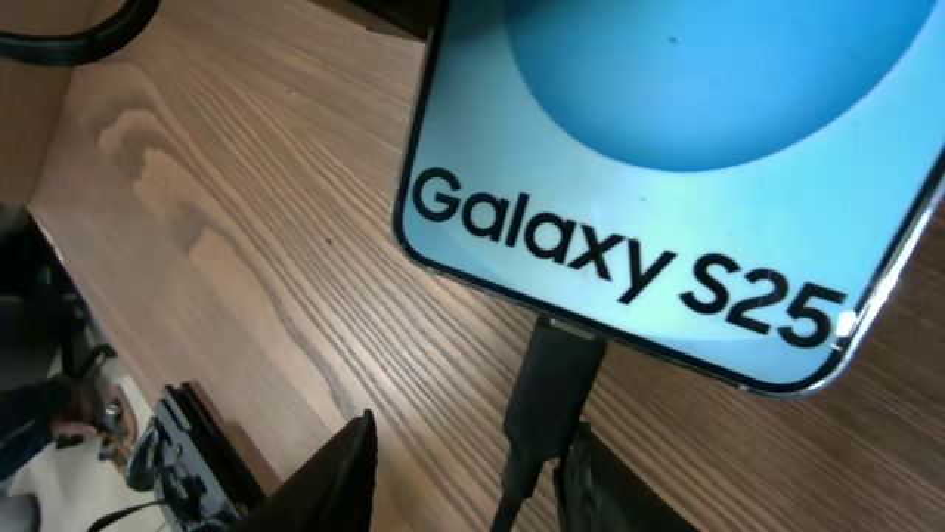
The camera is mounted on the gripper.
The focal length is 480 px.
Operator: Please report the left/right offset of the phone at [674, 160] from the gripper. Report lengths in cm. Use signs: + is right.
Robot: +2.8
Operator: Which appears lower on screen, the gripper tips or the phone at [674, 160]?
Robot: the gripper tips
